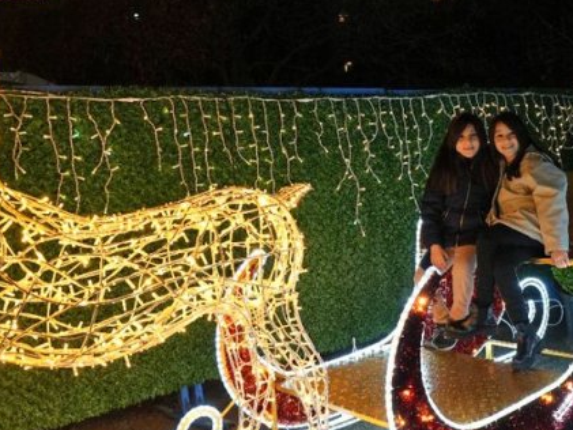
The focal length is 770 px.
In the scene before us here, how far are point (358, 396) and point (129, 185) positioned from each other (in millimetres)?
2023

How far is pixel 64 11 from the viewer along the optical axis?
1096 centimetres

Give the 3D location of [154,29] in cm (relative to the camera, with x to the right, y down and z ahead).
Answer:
(-193, -273, 1141)

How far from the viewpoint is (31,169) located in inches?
174

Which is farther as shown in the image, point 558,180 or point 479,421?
point 558,180

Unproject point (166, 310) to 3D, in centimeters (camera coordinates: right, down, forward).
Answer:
(-47, 38, 310)

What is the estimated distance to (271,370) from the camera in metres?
3.46

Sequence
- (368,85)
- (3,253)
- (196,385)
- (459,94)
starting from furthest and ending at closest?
(368,85), (459,94), (196,385), (3,253)

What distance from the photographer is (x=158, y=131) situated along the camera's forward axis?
4.87 meters

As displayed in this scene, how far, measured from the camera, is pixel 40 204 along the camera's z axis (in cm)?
290

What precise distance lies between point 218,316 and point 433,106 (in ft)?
11.3

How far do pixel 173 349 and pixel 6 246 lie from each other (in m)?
2.54

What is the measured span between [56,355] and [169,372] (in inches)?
88.1

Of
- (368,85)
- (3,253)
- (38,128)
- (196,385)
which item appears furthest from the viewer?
(368,85)

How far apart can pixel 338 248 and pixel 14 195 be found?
318 centimetres

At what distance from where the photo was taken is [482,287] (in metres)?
4.64

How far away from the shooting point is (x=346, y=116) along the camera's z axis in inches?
228

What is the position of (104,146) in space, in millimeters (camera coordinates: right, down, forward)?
(-1088, -412, 4666)

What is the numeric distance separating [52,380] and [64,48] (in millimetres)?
7610

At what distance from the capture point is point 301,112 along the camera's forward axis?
5516mm

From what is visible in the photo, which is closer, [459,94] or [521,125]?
[521,125]

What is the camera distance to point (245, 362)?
3839 millimetres

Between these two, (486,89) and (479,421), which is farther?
(486,89)
